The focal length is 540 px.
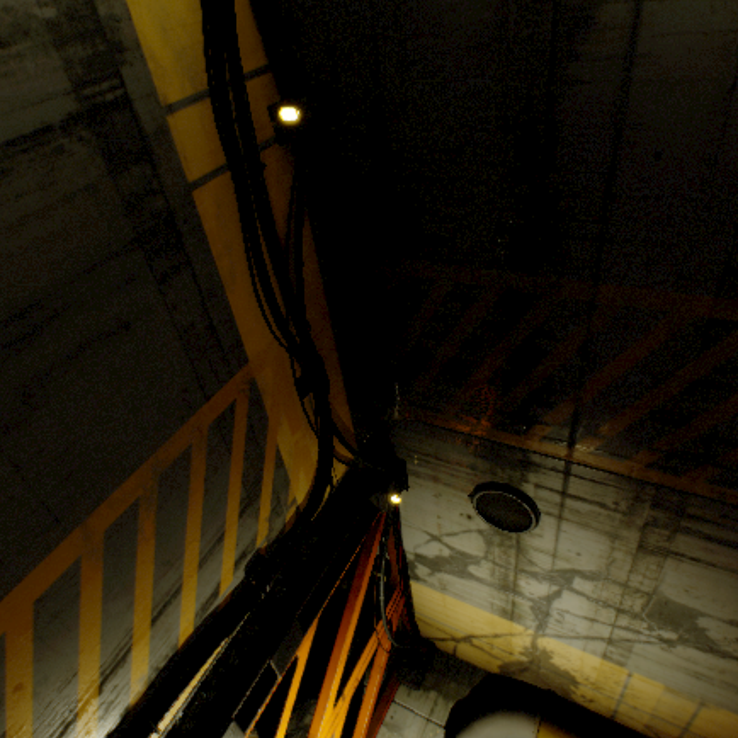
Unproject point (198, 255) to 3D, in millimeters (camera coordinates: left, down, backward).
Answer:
(1093, -715, -3480)

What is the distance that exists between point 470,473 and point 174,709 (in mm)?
3877

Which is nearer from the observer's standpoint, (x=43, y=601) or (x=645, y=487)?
(x=43, y=601)

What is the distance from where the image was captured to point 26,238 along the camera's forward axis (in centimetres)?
253

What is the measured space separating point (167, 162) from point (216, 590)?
3212mm

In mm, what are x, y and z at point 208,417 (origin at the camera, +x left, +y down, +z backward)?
(1147, 352, -3856)

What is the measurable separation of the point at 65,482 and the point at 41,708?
54.3 inches

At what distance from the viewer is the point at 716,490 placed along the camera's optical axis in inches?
197

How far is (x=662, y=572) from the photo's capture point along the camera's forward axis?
5.98 metres

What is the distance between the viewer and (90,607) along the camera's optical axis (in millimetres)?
3267

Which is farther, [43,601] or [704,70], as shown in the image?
[704,70]

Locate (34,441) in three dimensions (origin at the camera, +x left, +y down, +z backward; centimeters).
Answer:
(171, 37, -276)

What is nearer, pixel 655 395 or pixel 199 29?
pixel 199 29

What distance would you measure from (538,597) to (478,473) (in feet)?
7.84

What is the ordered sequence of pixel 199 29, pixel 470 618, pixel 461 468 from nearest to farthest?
pixel 199 29 → pixel 461 468 → pixel 470 618

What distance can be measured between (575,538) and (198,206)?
543cm

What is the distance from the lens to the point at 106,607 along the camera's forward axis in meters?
3.37

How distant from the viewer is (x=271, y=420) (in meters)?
4.54

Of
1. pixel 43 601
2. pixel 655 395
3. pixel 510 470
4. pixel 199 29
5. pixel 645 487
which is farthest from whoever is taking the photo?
pixel 510 470

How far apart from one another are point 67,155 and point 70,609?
8.23ft

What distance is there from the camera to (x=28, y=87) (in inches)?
95.4

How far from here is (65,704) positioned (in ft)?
10.6

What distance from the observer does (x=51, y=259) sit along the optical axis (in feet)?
8.72
